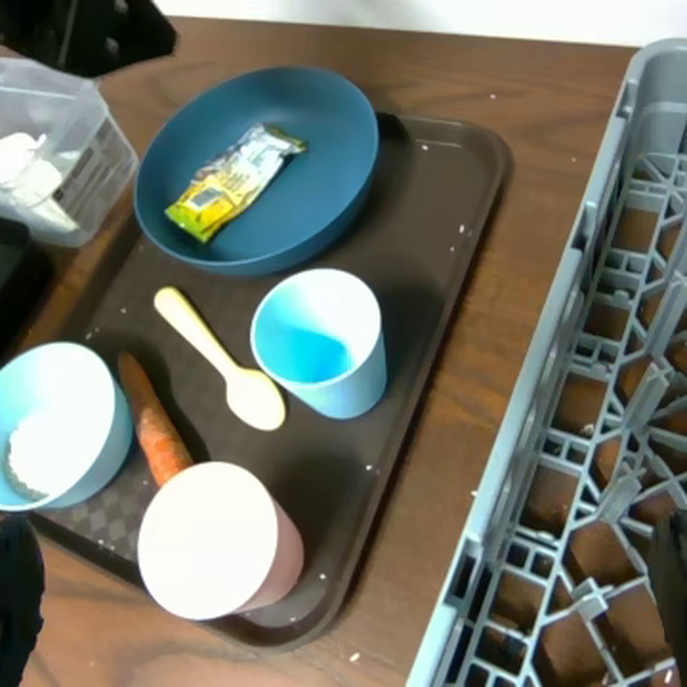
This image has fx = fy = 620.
fingertips to the black tray at (325, 460): 0.314m
end effector to the spoon at (252, 394) axial: 0.308m
